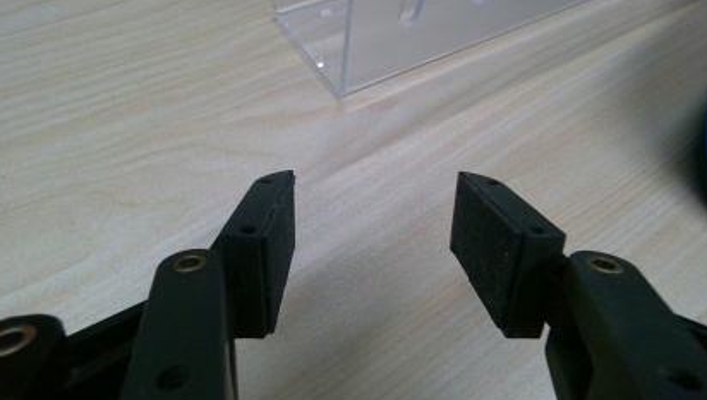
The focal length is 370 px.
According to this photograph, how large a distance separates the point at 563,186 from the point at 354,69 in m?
0.100

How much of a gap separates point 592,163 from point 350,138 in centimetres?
10.3

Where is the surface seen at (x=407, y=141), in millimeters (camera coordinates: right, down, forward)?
(22, -24, 154)

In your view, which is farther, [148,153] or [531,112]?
[531,112]

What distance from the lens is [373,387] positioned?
0.106m

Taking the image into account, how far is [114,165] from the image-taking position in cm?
13.5

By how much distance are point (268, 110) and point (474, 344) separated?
0.117 meters

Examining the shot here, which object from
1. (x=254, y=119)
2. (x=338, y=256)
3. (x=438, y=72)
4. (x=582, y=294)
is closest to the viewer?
(x=582, y=294)

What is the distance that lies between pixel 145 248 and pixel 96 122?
61 millimetres

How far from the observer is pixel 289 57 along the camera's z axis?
6.84 inches

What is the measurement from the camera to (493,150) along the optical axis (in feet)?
0.514

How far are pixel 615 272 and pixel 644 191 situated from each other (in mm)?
115

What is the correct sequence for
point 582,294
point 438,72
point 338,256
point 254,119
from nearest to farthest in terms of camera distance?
1. point 582,294
2. point 338,256
3. point 254,119
4. point 438,72

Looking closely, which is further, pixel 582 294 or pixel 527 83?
pixel 527 83

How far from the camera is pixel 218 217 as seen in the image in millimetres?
129

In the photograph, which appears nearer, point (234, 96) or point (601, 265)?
point (601, 265)

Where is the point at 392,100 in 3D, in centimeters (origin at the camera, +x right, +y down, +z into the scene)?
(1.7, -4.4, 16.6)

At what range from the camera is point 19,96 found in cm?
14.6

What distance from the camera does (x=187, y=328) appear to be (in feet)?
0.170

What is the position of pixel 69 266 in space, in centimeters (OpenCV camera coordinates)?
(-9.0, 2.1, 11.5)

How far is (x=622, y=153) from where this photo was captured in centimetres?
16.3

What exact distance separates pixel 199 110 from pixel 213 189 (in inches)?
1.56

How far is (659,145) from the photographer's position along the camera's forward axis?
0.168 m
